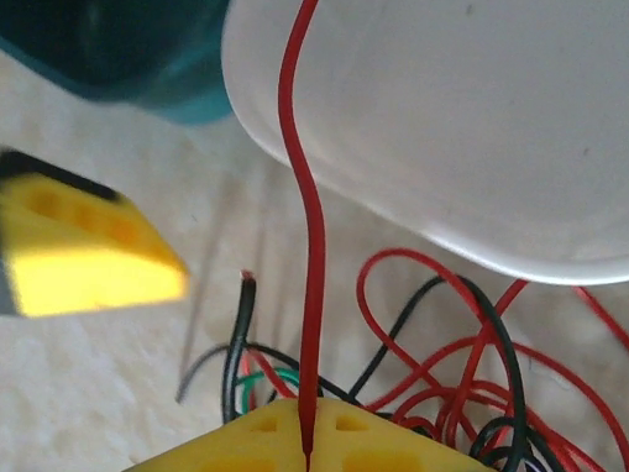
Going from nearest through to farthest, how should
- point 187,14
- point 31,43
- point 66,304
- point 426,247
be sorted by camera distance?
point 66,304
point 426,247
point 31,43
point 187,14

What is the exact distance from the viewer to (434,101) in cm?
20.4

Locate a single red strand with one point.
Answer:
(305, 189)

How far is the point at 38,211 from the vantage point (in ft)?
0.463

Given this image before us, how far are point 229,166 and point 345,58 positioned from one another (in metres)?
0.075

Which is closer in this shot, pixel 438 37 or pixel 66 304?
pixel 66 304

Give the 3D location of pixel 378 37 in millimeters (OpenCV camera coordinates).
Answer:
(29, -88, 218)

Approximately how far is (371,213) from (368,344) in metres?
0.055

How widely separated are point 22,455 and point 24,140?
190mm

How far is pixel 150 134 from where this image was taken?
262mm

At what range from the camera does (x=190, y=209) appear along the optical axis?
24.5cm

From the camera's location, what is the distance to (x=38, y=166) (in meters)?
0.151

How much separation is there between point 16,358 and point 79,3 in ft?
0.694

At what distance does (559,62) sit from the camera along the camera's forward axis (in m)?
0.186

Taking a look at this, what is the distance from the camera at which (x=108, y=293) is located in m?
0.166

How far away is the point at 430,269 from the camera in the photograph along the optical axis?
19.5 cm

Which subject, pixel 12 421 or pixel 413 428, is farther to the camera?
pixel 12 421

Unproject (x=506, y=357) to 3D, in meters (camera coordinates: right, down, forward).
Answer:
(0.063, 0.040, 0.160)
